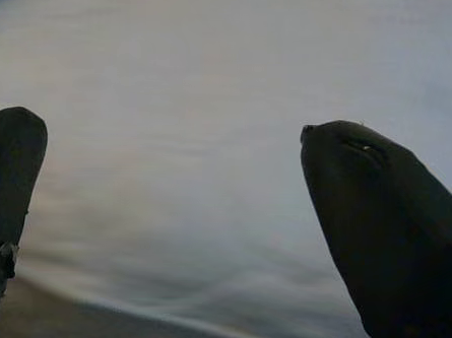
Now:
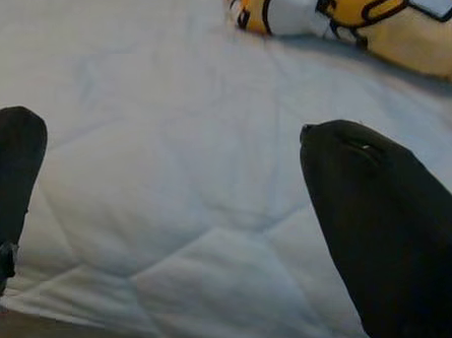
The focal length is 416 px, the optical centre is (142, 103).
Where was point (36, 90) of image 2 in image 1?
hidden
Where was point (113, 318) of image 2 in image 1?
out of view
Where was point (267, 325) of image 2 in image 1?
out of view
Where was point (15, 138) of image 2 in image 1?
on the gripper
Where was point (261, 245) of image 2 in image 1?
out of view
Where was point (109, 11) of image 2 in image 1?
[402, 43]
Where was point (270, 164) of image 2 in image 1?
out of view
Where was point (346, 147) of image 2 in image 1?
on the gripper
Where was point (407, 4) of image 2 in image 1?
out of view
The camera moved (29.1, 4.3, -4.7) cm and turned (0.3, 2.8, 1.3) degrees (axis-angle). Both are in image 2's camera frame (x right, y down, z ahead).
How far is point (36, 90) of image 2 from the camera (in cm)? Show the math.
Same point in image 1: hidden, so can't triangulate
Depth by eye ≈ 39.3 cm
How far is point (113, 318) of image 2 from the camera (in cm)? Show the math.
Same point in image 1: out of view, so can't triangulate
Depth by eye ≈ 31.1 cm
